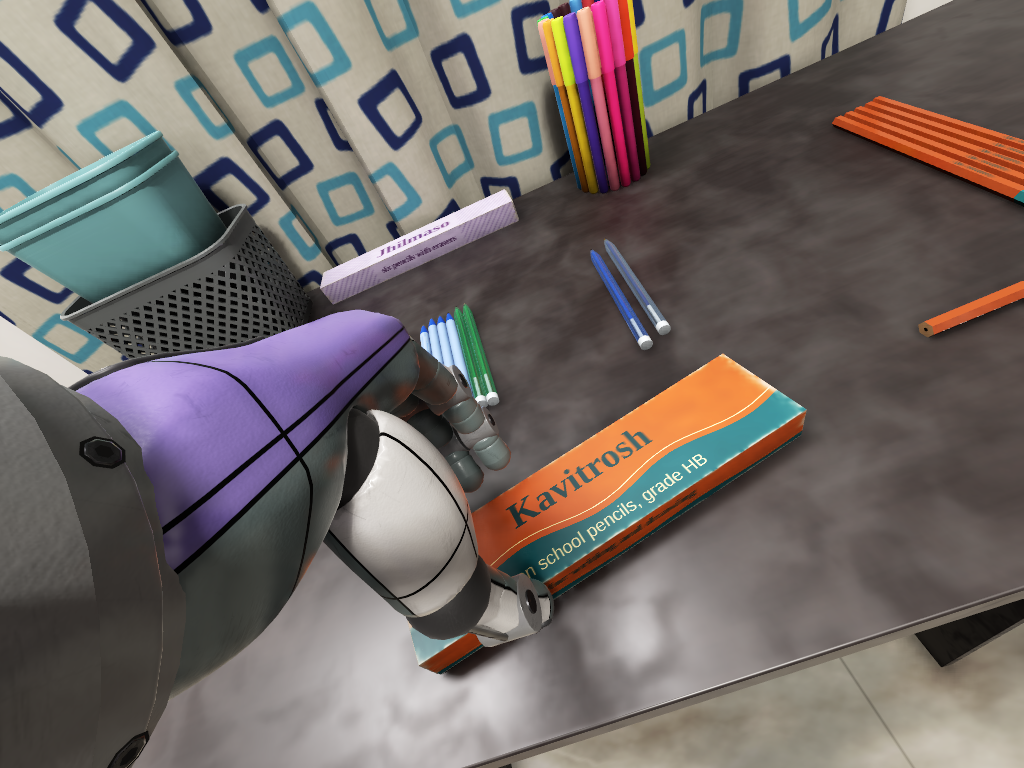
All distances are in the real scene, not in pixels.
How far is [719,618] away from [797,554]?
3.9 centimetres

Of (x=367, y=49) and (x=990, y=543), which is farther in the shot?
(x=367, y=49)

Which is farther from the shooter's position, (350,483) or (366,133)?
(366,133)

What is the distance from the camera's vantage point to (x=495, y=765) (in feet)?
0.531

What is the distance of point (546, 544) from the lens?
0.181 meters

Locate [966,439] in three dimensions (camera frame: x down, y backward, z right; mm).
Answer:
(22, -171, 178)

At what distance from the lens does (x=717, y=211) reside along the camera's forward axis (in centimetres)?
32.5

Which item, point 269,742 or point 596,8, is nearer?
point 269,742

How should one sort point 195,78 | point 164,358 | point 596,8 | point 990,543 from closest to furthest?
point 164,358, point 990,543, point 596,8, point 195,78

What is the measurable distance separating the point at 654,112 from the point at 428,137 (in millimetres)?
226

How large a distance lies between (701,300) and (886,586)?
6.74 inches

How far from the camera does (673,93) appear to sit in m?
0.428

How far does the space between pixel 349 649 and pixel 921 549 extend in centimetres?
23.2

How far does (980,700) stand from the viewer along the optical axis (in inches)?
24.46

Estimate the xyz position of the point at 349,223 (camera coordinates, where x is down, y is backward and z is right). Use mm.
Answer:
(-185, -503, -187)

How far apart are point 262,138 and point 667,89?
402 mm

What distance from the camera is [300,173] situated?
0.461 metres

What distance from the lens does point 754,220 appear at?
0.304m

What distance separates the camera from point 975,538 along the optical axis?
15.0 cm

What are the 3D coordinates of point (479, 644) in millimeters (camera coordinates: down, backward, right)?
(107, -178, -13)

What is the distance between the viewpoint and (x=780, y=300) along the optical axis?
0.249 meters

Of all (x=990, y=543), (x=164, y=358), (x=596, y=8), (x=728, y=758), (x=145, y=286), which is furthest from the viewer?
(x=728, y=758)

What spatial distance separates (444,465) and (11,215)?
1.299 ft
